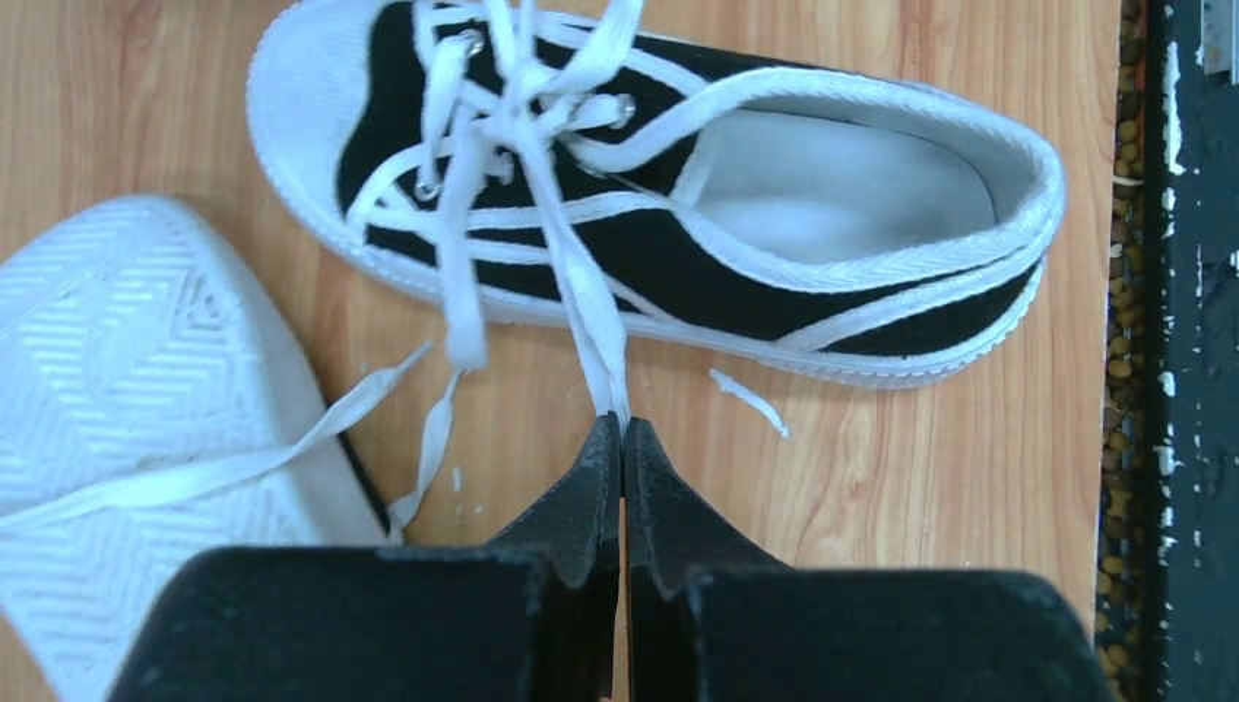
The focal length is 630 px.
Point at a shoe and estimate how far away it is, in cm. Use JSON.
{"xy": [604, 179], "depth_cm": 15.5}
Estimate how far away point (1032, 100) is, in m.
0.205
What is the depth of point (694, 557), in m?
0.075
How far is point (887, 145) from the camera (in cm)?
16.6
